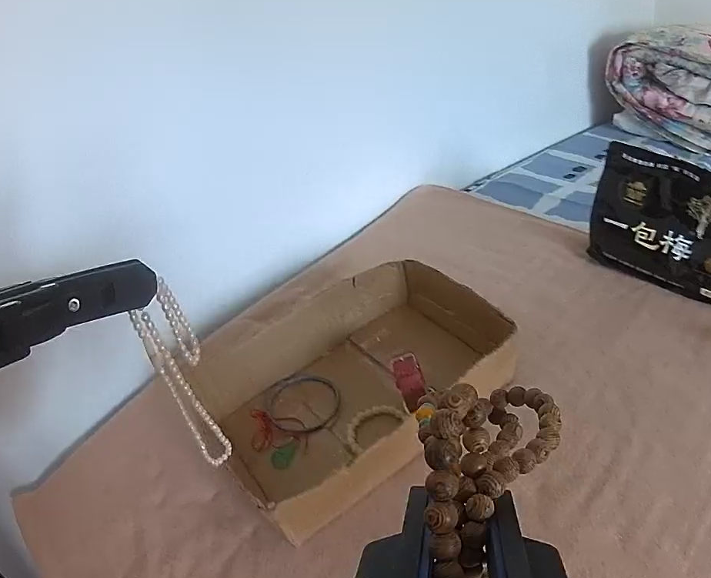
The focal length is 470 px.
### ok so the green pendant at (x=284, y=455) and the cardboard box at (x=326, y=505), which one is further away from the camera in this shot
The green pendant lies farther out.

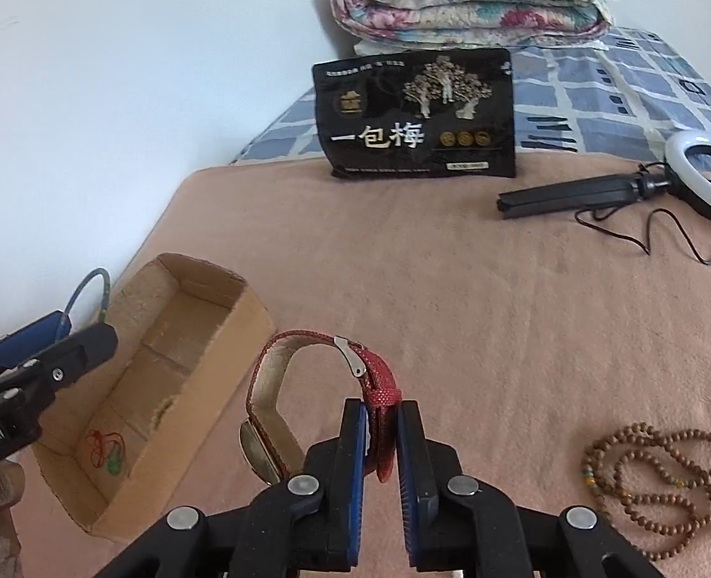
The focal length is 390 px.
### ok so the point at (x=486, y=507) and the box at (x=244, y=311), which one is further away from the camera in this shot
The box at (x=244, y=311) lies farther out.

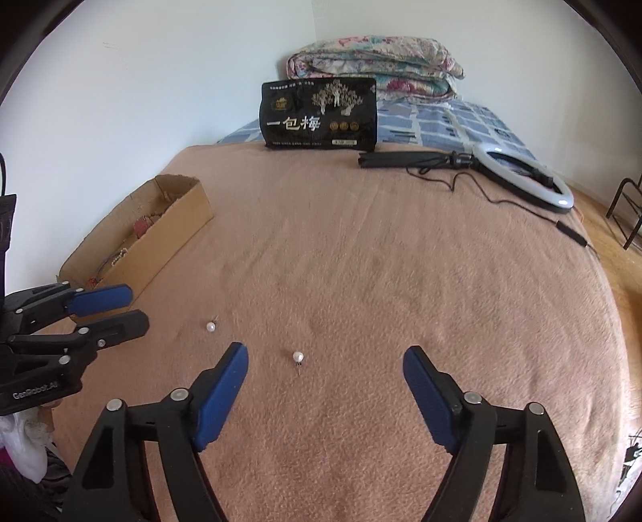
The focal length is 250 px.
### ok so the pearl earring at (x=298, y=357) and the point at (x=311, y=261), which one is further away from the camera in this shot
The point at (x=311, y=261) lies farther out.

